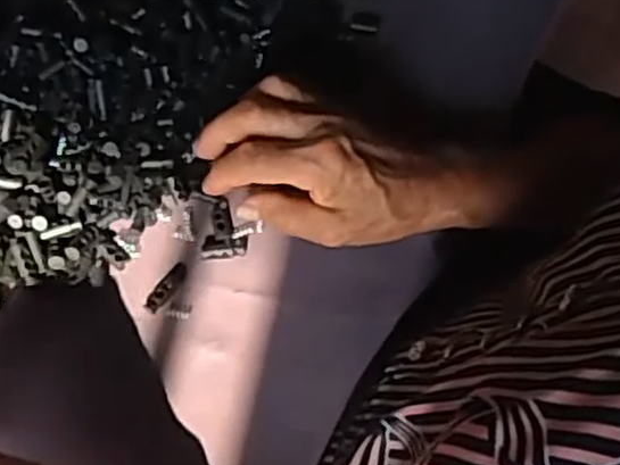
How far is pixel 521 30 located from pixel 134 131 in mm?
282

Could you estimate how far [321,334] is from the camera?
0.449 meters

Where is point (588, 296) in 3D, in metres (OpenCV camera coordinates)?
(0.096, 0.021, 0.291)

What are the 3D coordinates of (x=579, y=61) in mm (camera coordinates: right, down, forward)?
(257, -168, 790)

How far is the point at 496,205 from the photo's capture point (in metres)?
0.444

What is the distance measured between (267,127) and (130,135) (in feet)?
0.296

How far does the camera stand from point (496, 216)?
44.8 centimetres

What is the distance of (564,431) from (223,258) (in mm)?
248

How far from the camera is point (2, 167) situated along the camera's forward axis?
440 millimetres

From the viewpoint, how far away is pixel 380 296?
0.461 m

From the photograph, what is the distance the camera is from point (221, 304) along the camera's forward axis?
44.3 centimetres

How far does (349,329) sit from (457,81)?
19.1 cm

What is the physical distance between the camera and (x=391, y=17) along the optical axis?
1.765 feet

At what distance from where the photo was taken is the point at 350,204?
16.61 inches

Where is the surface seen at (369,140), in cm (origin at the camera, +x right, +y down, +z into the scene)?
(3.0, -5.0, 42.4)

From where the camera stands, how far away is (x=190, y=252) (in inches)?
17.86
